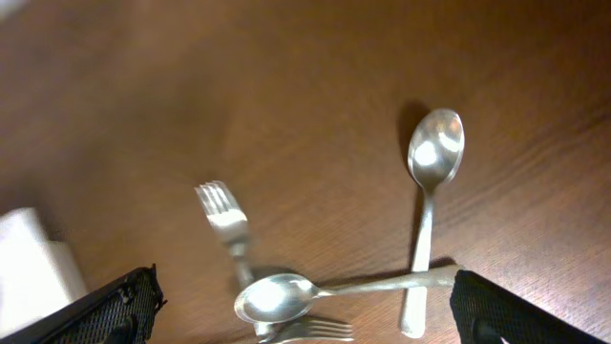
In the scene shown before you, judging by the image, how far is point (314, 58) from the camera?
281 millimetres

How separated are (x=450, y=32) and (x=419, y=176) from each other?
0.13 metres

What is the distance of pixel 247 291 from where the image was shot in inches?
10.59

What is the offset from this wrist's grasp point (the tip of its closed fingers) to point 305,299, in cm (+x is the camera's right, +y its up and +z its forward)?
(0.3, -7.7, 17.4)

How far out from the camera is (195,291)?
0.28 metres

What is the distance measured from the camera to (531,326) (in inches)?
2.46

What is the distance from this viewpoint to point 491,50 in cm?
26.8

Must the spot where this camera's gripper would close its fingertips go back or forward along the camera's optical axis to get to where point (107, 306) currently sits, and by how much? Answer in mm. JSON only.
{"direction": "back", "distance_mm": 23}

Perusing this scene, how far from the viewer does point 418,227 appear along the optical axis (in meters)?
0.27

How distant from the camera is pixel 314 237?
0.898 ft

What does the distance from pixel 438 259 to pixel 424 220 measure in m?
0.04

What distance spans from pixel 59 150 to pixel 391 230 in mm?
324

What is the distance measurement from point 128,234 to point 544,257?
36.8cm

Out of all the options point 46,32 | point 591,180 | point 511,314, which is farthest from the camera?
point 46,32

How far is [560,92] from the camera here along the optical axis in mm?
261

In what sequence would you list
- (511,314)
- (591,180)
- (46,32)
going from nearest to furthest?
(511,314)
(591,180)
(46,32)

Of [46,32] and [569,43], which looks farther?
[46,32]

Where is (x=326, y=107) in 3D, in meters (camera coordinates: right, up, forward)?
(0.021, 0.057, 0.278)

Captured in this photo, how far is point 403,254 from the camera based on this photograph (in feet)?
0.87

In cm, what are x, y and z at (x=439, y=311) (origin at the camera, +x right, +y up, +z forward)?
(11.6, -11.9, 26.2)

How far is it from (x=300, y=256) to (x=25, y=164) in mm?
284

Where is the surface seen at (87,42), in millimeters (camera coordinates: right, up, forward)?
(-212, 126, 302)

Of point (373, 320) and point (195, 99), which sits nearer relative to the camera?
point (373, 320)

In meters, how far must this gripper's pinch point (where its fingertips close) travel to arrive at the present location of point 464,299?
0.05

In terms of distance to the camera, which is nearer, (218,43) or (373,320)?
(373,320)

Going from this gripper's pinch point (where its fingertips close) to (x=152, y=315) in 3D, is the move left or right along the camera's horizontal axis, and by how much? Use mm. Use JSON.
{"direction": "left", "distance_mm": 45}

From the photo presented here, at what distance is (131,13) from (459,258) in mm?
379
